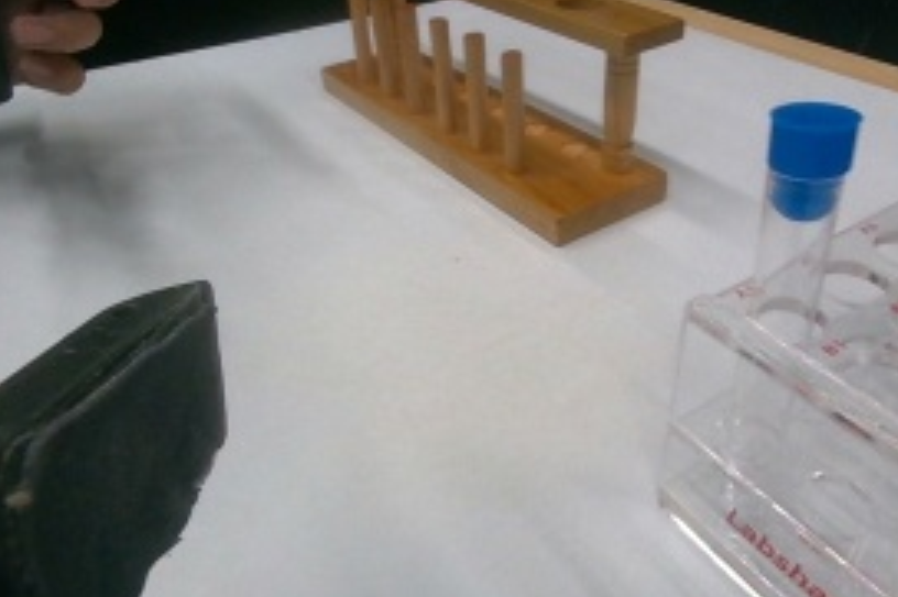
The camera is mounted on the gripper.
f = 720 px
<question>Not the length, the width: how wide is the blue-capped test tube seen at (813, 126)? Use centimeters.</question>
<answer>1.4 centimeters</answer>
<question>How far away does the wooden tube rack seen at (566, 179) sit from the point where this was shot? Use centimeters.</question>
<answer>33.1 centimeters</answer>
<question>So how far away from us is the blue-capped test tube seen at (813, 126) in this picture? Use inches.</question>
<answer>5.2 inches</answer>
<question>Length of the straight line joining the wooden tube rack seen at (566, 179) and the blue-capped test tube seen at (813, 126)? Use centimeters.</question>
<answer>20.2 centimeters</answer>
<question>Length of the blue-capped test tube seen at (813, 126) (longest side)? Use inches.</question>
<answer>2.0 inches</answer>
